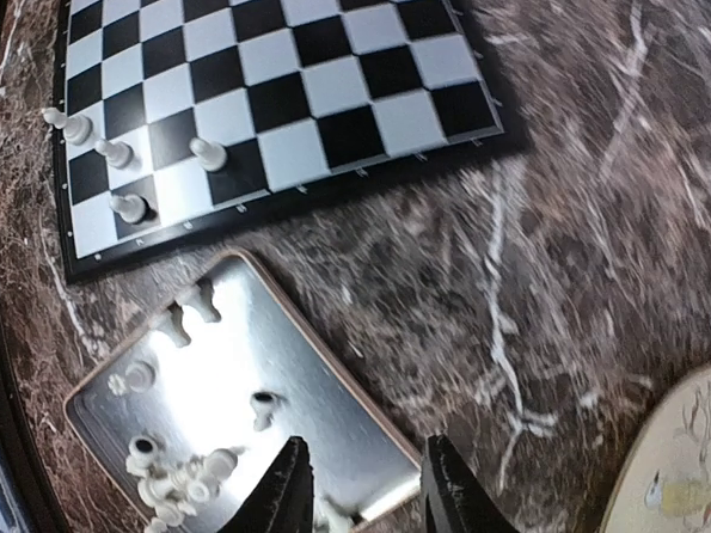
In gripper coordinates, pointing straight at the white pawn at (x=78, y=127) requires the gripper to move up.
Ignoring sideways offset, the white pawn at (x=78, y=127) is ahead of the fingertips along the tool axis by 152 millimetres.
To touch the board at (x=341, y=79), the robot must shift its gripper 14 millimetres to the left, 79 millimetres up and 167 millimetres forward.
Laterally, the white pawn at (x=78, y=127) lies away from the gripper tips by 178 millimetres to the left.
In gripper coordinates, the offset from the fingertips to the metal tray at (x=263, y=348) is 56 millimetres to the left, 55 millimetres down and 107 millimetres forward.
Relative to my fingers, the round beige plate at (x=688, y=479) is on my right.
